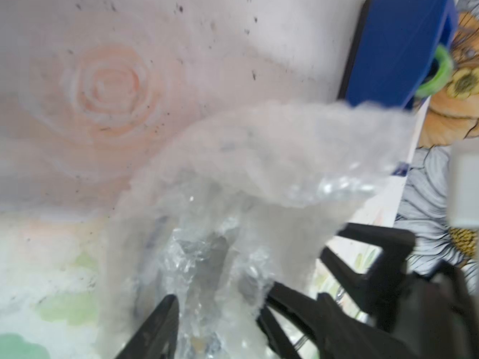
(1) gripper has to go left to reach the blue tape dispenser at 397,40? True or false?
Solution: false
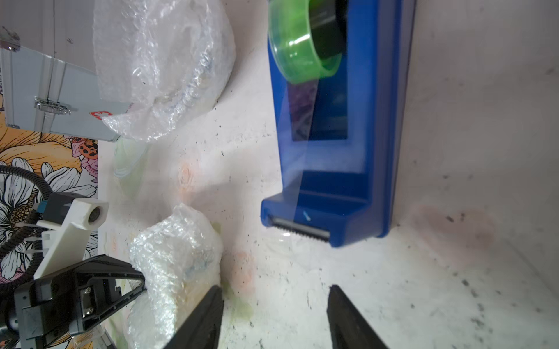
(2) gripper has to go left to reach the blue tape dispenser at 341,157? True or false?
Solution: false
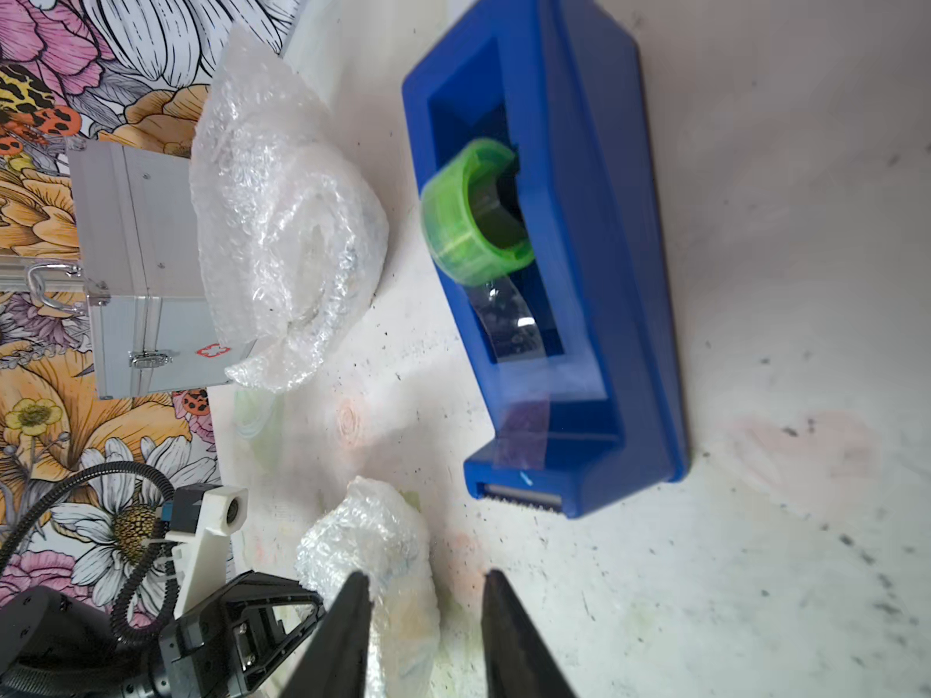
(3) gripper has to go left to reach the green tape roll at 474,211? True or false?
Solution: false
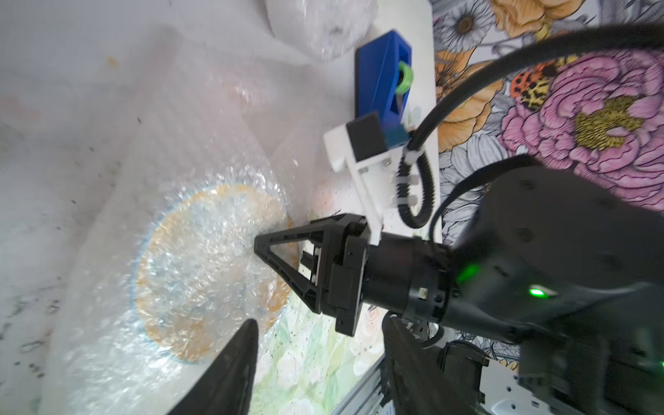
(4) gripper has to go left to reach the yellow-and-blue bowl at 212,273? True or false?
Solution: true
